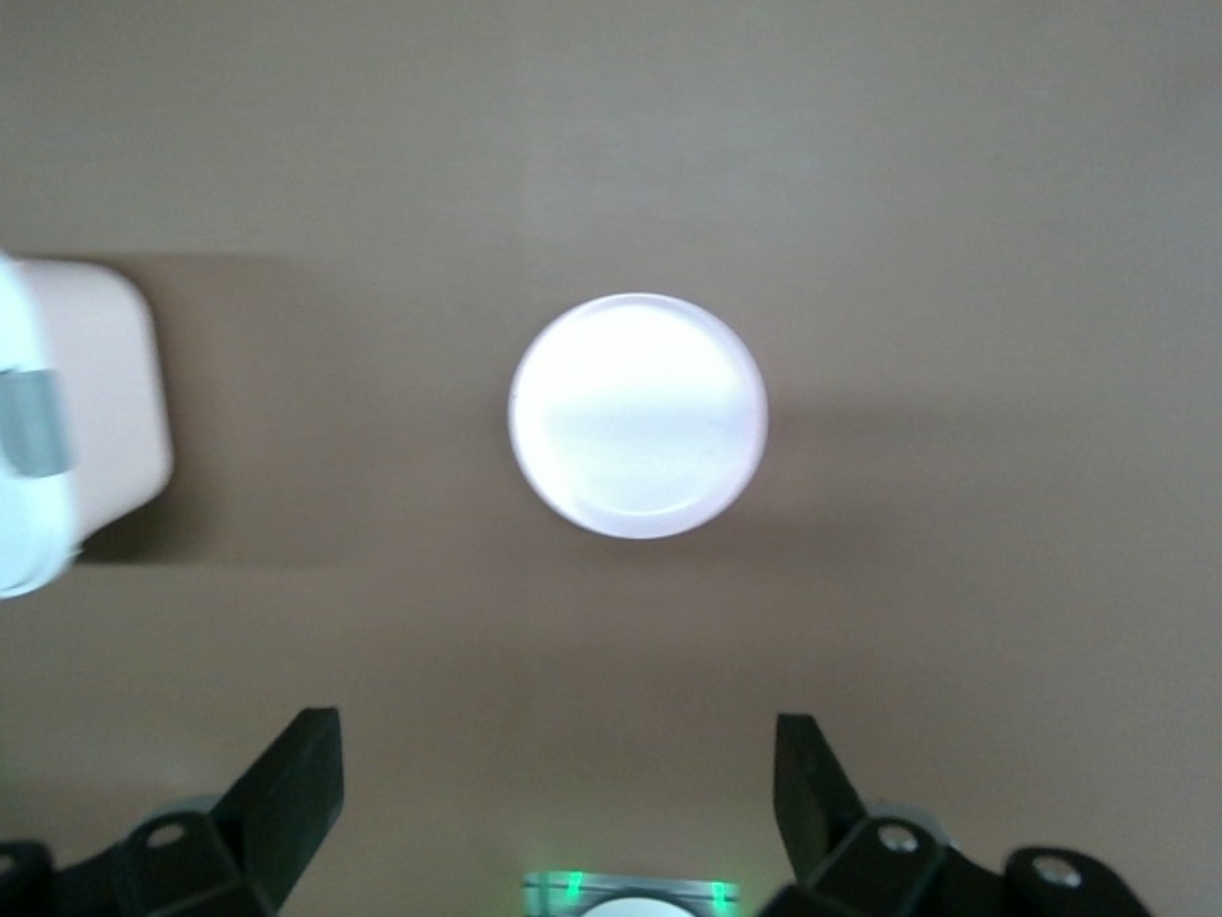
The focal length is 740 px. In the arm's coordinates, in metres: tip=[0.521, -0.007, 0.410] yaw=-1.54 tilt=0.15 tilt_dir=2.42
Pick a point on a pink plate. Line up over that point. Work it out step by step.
Pink plate: pixel (640, 413)
Going straight down, the gripper lands at: (651, 419)
Gap right in the image: about -0.009 m
Gap up in the image: about 0.004 m
Image right, in the arm's axes = (cos(yaw), sin(yaw)) = (cos(-1.54), sin(-1.54)) = (0.031, -1.000)
Image up, in the arm's axes = (-sin(yaw), cos(yaw)) = (1.000, 0.031)
Move = gap right * image right + gap up * image up = -0.009 * (0.031, -1.000) + 0.004 * (1.000, 0.031) = (0.004, 0.009) m
Target = tip + move = (0.521, -0.007) + (0.004, 0.009) = (0.525, 0.002) m
Length of the move = sqrt(0.004^2 + 0.009^2) = 0.010 m
Already lined up (within 0.02 m)? 0.010 < 0.02, so yes
